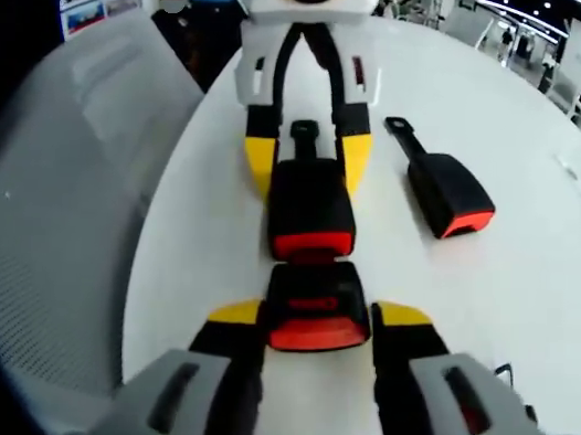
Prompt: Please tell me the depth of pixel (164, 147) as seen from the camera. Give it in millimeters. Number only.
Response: 247

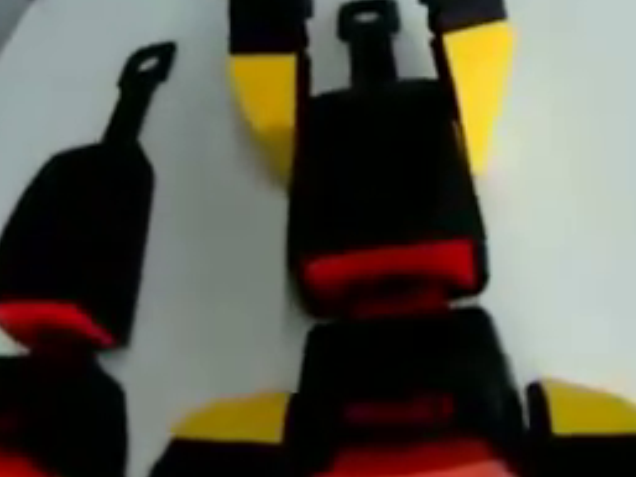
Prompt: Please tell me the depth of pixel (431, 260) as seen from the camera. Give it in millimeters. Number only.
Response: 125

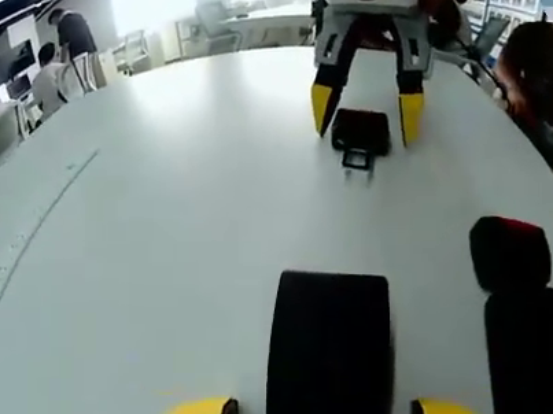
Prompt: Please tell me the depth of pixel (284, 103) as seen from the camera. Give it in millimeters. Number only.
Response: 342

